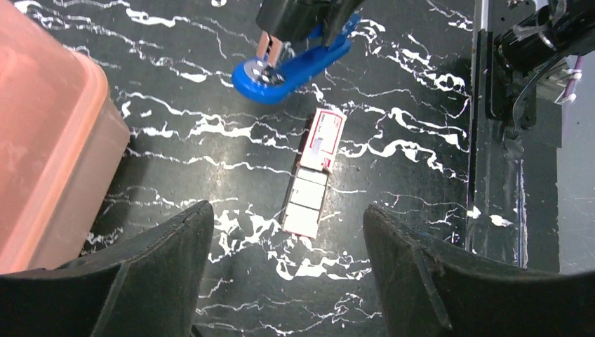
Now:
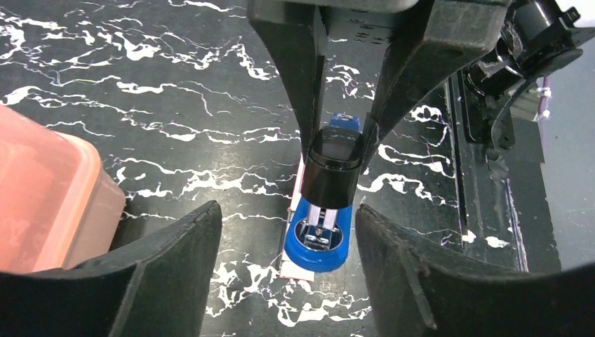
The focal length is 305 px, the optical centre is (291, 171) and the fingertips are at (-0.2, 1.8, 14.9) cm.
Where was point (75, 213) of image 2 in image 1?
[76, 144]
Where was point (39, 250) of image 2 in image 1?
[37, 178]
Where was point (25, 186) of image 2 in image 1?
[25, 105]
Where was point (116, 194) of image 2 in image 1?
[120, 128]
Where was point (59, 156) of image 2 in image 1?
[64, 75]
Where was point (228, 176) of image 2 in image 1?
[238, 123]
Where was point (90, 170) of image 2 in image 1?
[95, 96]
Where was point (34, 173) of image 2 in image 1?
[35, 90]
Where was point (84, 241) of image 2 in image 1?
[85, 173]
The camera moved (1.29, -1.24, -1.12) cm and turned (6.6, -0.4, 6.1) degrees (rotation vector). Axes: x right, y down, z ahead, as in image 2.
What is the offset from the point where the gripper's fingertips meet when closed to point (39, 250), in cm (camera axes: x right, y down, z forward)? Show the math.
Same point in image 1: (37, 178)
Lens distortion: small, but the point shifts too little to triangulate reliably
Estimated depth ≈ 18.5 cm
Right of the camera ≈ -15.6 cm
Down from the camera ≈ 4.9 cm
Offset = (right, down, depth) − fingertips = (-15.6, 4.9, 18.5) − (-0.2, 1.8, 14.9) = (-15.4, 3.1, 3.6) cm
Is that point where the fingertips would close? no
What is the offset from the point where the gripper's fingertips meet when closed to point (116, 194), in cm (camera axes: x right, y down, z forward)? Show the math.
Same point in image 1: (120, 128)
Lens distortion: small
Corrected for the turn = (120, 128) rotated by (-6.6, 0.4, -6.1) degrees = (122, 181)
Parallax in y = 181 − 194 = -13 px
Pixels from centre = 181 − 171 = 10 px
Depth = (focal length × move down − pixels from centre × move ahead) ÷ parallax = (305 × (-1.24) − 10 × (-1.12)) ÷ (-13) = (-378.2 − (-11.2)) ÷ (-13) = -367 ÷ (-13) = 28.2 cm
Right of the camera ≈ -16.5 cm
Down from the camera ≈ 2.2 cm
Offset = (right, down, depth) − fingertips = (-16.5, 2.2, 28.2) − (-0.2, 1.8, 14.9) = (-16.3, 0.4, 13.3) cm
Is that point where the fingertips would close? no
